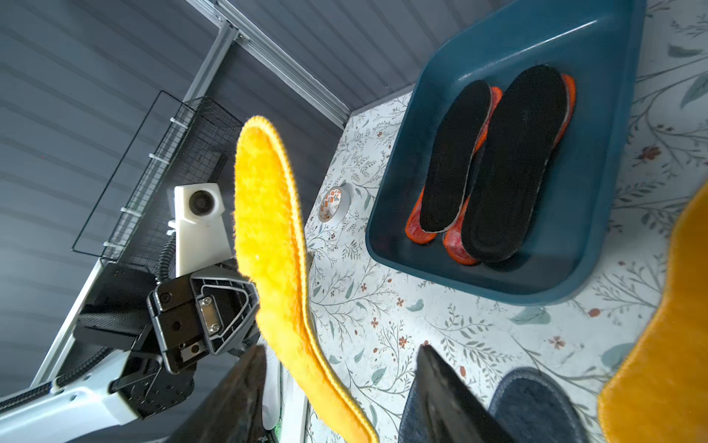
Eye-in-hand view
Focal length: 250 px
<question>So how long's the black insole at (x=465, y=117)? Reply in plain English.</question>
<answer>It's about 230 millimeters long.</answer>
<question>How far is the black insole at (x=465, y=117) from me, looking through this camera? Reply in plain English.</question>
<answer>Close to 365 millimeters.</answer>
